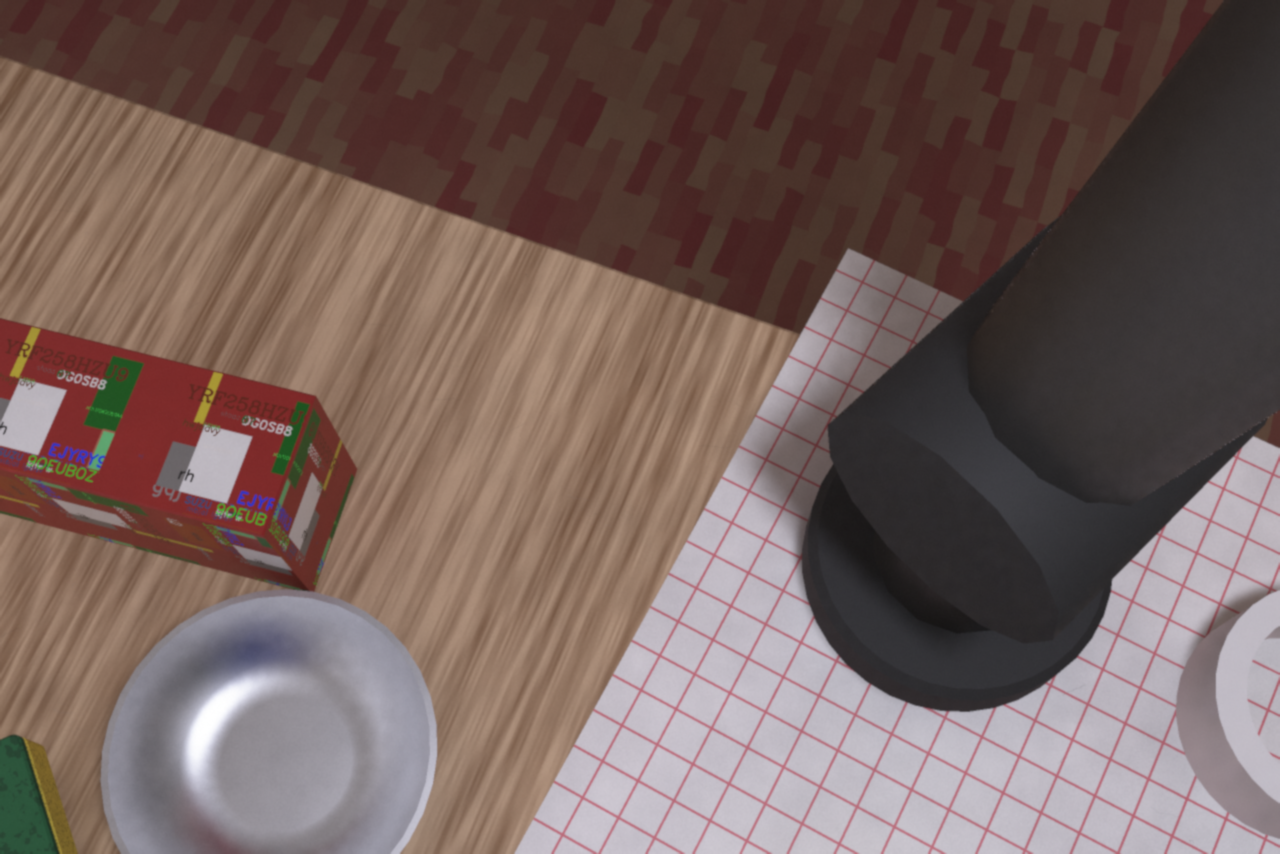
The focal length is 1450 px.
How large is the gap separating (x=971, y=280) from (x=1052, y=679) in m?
1.030

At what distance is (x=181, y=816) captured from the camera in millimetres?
614

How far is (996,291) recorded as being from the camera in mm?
479

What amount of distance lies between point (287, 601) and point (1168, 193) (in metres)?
0.433

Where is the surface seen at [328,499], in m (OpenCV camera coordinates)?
(-0.139, 0.032, 0.646)

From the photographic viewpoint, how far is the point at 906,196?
1655mm

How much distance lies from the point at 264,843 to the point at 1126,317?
43.7 centimetres

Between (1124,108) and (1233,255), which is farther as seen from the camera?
(1124,108)

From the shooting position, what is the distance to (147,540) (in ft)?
2.104

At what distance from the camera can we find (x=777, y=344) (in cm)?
70.2

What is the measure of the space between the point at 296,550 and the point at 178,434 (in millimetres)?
71

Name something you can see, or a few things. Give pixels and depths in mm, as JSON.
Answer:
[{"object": "bowl", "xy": [271, 734], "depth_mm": 632}]

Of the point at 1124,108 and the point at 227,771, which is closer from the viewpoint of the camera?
the point at 227,771

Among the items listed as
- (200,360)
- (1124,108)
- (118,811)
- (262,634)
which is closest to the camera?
(118,811)

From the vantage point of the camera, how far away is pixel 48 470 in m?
0.584

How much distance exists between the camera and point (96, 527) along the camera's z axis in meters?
0.644

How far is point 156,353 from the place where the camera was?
703 mm

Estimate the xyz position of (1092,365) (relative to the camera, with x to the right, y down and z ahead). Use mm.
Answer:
(115, -16, 367)
